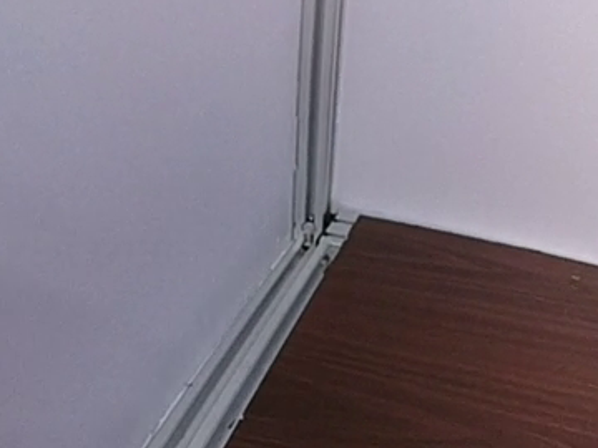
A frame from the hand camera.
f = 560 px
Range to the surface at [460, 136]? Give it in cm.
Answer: The depth is 49.0 cm.
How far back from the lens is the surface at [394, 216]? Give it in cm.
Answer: Looks like 54.7 cm.
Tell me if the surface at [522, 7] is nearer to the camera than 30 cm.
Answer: no
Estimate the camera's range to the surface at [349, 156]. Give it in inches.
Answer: The depth is 21.1 in.
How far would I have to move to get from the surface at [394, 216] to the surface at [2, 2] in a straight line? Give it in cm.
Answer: About 43.3 cm.
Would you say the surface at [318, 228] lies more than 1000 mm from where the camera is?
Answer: no
